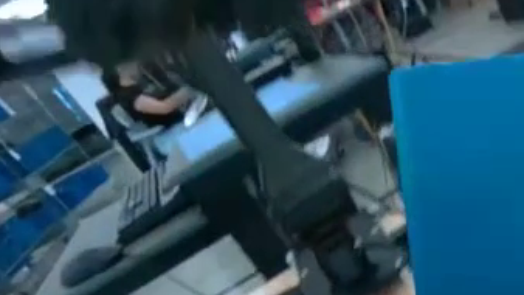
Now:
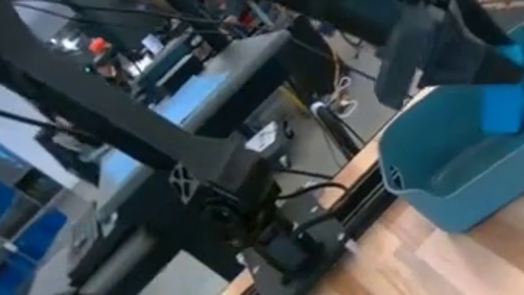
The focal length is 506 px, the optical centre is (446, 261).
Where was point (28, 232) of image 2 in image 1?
[69, 180]
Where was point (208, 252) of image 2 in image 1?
[253, 243]
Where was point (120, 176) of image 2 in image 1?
[194, 152]
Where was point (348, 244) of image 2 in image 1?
[402, 272]
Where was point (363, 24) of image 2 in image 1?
hidden
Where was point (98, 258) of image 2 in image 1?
[150, 223]
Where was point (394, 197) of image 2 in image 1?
hidden
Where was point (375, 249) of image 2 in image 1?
hidden
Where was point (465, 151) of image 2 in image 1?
out of view
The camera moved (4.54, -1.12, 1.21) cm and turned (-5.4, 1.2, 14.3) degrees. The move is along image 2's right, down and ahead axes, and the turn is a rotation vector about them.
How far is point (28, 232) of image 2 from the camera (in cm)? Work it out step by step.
In image 1: (69, 180)
Lens distortion: too large to triangulate
Estimated depth ≈ 397.8 cm
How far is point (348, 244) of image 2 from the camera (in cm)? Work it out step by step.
In image 1: (402, 272)
Lens distortion: small
With the camera's turn undone = (402, 272) rotated by (5.4, -1.2, -14.3) degrees = (389, 237)
Parallax in x = 389 - 348 = 41 px
Pixels from centre = 389 - 446 = -57 px
Depth = (focal length * move right - pixels from centre * move ahead) / parallax = (506 * 4.54 - (-57) * 1.21) / 41 = (2297.24 - (-68.97)) / 41 = 2366.21 / 41 = 57.7 cm
